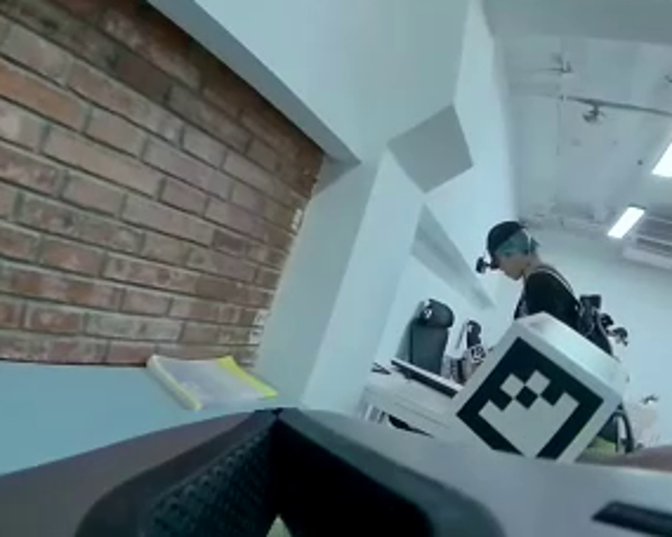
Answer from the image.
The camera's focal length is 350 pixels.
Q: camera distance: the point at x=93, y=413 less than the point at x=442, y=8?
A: Yes
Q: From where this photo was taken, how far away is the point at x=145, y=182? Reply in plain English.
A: About 59.6cm.
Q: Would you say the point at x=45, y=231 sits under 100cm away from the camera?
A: Yes
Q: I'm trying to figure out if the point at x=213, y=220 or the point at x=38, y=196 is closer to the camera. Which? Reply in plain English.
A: It's the point at x=38, y=196.
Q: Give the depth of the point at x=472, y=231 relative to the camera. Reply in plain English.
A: I'd estimate 244.1cm.
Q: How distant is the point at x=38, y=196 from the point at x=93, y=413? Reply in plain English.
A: They're about 36.2cm apart.
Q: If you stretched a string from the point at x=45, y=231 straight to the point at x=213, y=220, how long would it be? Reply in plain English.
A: I get 36.7cm.
